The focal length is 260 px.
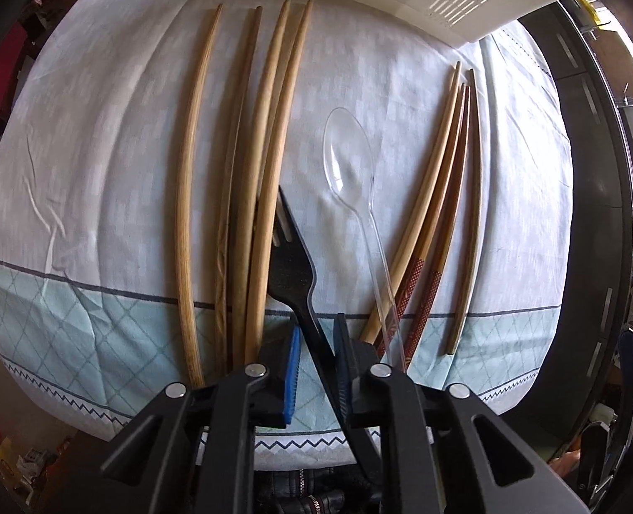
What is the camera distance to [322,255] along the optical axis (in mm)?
128

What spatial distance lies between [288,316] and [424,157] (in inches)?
4.75

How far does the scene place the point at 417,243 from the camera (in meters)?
0.139

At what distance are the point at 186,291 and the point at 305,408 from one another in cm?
9.7

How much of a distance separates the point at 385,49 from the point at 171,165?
0.149 metres

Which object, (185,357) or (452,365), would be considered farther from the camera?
(452,365)

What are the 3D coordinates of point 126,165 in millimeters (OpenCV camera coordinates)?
(-95, -46, 97)

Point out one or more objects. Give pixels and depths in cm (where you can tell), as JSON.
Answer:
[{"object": "clear plastic spoon", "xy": [342, 152]}, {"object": "black plastic fork", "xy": [291, 273], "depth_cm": 12.0}]

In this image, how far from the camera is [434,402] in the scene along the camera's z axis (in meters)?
0.067

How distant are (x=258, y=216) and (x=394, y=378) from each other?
8.5cm

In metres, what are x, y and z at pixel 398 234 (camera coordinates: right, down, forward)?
(0.046, -0.012, 0.138)

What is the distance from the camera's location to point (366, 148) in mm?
128

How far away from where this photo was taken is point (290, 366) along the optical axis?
0.282 feet

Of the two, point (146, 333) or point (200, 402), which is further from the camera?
point (146, 333)

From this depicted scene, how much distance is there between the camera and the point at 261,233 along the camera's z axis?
0.110 m

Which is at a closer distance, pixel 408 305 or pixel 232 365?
pixel 232 365

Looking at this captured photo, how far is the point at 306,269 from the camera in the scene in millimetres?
121

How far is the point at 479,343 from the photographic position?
168 millimetres
